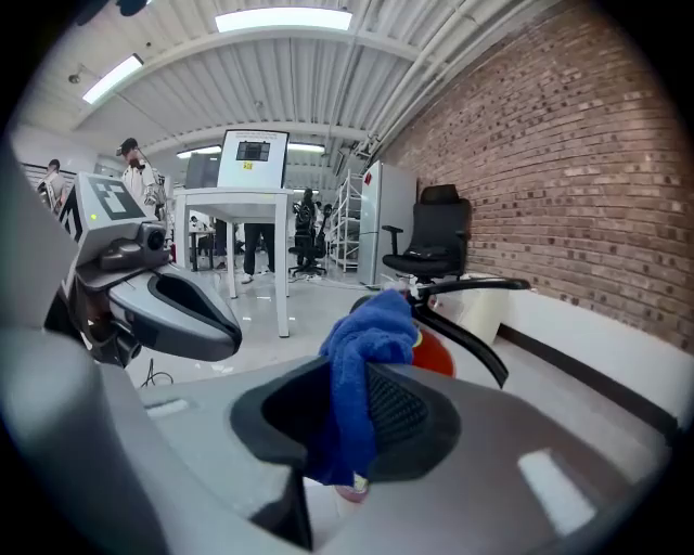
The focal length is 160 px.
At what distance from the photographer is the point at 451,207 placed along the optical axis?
122.3 cm

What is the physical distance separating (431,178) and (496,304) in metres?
1.574

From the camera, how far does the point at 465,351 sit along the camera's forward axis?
73.8 centimetres

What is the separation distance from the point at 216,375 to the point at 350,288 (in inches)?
60.88

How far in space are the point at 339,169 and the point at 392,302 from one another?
458.5 centimetres

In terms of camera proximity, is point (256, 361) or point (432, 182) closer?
point (256, 361)

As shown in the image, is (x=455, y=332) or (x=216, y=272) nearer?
(x=455, y=332)

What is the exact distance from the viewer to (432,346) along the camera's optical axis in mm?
146

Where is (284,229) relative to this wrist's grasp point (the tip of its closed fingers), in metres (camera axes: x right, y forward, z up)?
(-0.298, 0.625, 0.282)

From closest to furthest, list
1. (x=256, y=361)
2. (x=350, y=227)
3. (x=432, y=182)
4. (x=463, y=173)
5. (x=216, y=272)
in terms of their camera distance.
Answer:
(x=256, y=361)
(x=463, y=173)
(x=432, y=182)
(x=216, y=272)
(x=350, y=227)

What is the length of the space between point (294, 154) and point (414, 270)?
410.4 centimetres

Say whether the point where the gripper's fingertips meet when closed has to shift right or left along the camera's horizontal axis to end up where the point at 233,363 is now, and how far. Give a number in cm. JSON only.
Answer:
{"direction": "left", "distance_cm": 48.7}

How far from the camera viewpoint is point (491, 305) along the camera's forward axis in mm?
707

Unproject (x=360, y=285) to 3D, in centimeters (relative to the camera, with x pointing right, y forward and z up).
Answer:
(14.7, 209.0, -10.4)

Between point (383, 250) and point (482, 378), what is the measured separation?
59.52 inches

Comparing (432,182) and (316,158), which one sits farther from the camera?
(316,158)

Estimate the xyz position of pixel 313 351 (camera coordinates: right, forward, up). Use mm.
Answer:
(-168, 735, -355)

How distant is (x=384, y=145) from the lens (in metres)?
2.604

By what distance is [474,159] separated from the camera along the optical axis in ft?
3.352

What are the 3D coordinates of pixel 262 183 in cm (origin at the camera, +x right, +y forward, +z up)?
(-51.9, 84.3, 56.6)

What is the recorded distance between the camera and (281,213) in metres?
0.709

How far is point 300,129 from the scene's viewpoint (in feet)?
7.641

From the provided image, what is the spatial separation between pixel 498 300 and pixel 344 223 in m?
3.023

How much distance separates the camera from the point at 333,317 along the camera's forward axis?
1.143 meters

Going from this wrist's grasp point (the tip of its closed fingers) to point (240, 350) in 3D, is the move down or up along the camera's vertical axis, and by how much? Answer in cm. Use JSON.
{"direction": "down", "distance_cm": 29.6}

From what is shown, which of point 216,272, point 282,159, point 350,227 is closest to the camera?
point 282,159

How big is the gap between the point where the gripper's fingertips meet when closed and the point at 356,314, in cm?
3.0
